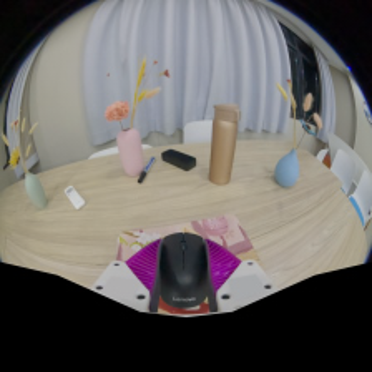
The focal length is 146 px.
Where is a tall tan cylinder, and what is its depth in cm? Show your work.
Location: (223, 143)
Opposite edges: (210, 143), (234, 145)
Size in pixels = sqrt((234 - 210)**2 + (145 - 143)**2) = 24 px
True size ~ 5.7 cm
Depth = focal length * true size / size in pixels = 146 * 5.7 / 24 = 34.7 cm
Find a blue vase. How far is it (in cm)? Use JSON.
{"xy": [288, 168], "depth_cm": 34.1}
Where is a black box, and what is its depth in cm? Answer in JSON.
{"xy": [178, 160], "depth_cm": 45.9}
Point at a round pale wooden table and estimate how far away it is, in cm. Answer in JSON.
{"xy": [117, 224], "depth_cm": 28.9}
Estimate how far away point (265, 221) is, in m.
0.29
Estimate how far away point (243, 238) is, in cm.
26.0
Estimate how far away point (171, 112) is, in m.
0.81
